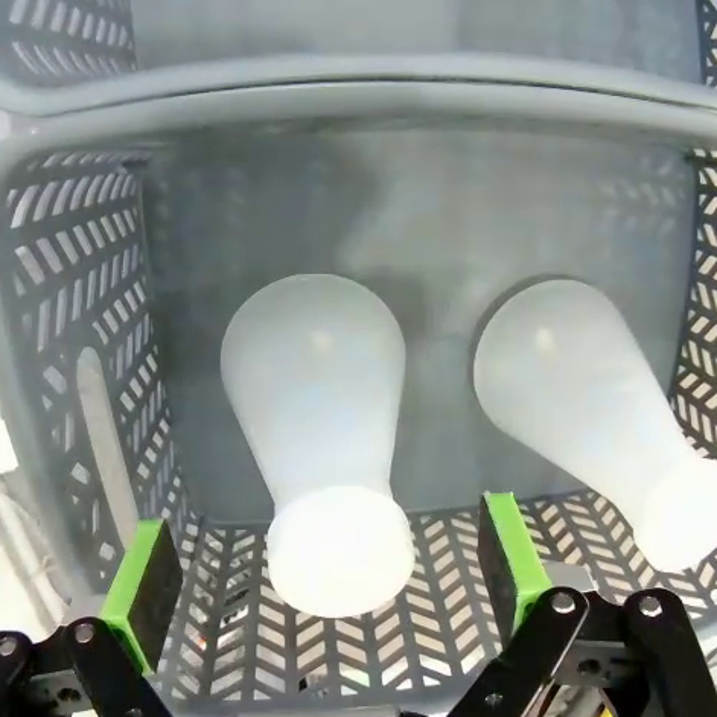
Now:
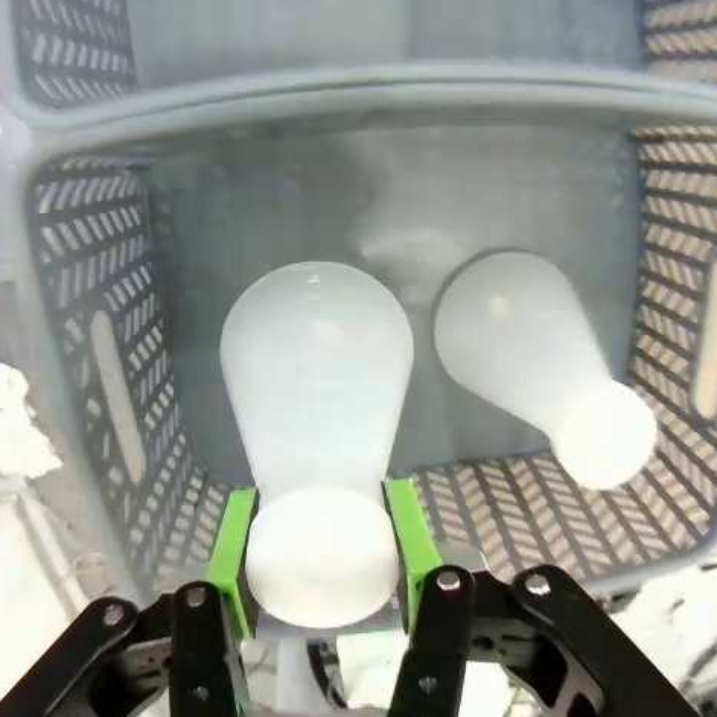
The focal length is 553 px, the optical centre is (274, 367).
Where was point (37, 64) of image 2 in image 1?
[15, 29]
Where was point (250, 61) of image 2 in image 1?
[278, 38]
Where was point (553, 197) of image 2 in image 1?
[611, 220]
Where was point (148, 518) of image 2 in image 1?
hidden
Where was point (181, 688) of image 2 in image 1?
on the gripper
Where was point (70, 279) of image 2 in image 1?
[51, 312]
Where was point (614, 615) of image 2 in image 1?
hidden
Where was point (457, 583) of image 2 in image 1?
on the gripper
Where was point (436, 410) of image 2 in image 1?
[465, 451]
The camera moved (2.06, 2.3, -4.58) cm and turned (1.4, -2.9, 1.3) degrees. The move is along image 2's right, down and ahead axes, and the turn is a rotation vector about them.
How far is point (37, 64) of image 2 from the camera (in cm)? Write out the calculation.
Same point in image 1: (15, 29)
Lens distortion: too large to triangulate
Depth ≈ 15.8 cm
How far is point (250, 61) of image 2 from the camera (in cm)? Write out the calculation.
Same point in image 1: (278, 38)
Lens distortion: too large to triangulate
Depth ≈ 24.8 cm
